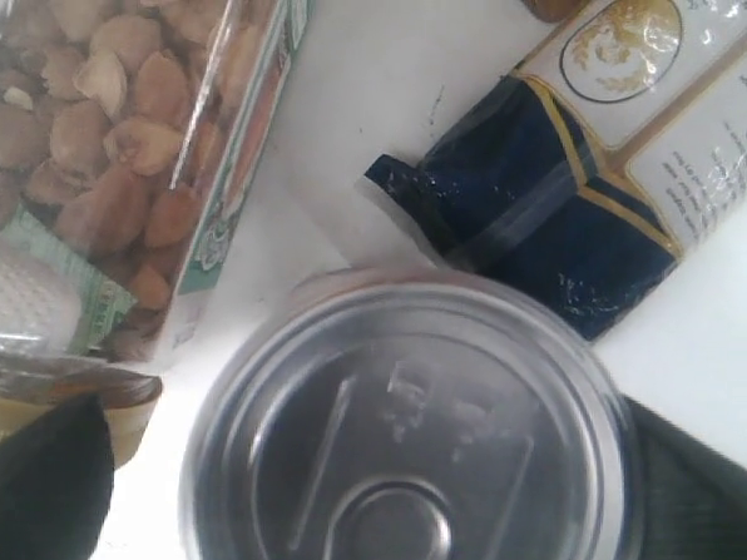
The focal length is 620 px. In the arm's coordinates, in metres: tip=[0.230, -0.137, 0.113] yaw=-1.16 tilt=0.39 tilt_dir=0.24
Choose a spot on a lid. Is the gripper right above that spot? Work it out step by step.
Lid: at (416, 439)
Where the gripper would land: (352, 437)
Gap right in the picture ≈ 0.009 m
Gap up in the picture ≈ 0.004 m
Picture right, in the arm's axes = (cos(yaw), sin(yaw)) = (cos(-1.16), sin(-1.16)) = (0.399, -0.917)
Picture up, in the arm's axes = (-sin(yaw), cos(yaw)) = (0.917, 0.399)
Move = gap right × picture right + gap up × picture up = 0.009 × (0.399, -0.917) + 0.004 × (0.917, 0.399) = (0.007, -0.007) m
Goal = tip + move = (0.230, -0.137) + (0.007, -0.007) = (0.237, -0.144) m
Length of the move = √(0.007² + (-0.007)²) = 0.010 m
Lined up (within 0.02 m)? 0.010 < 0.02, so yes
